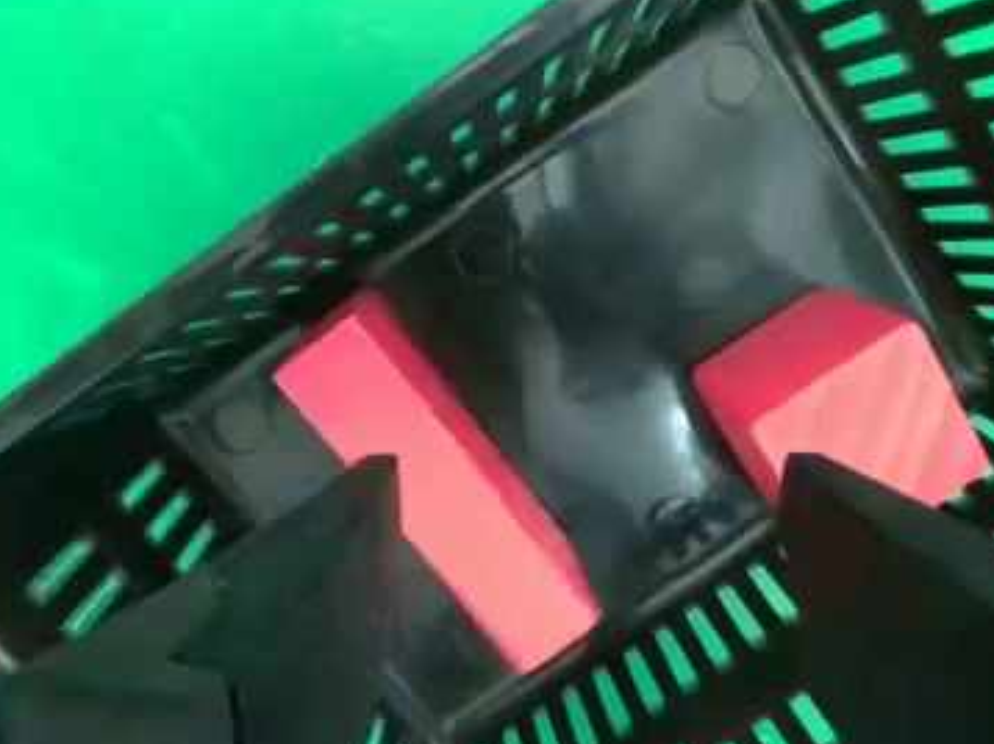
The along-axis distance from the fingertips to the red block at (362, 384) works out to 2.0 centimetres.
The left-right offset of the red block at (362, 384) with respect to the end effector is 3.1 centimetres left.
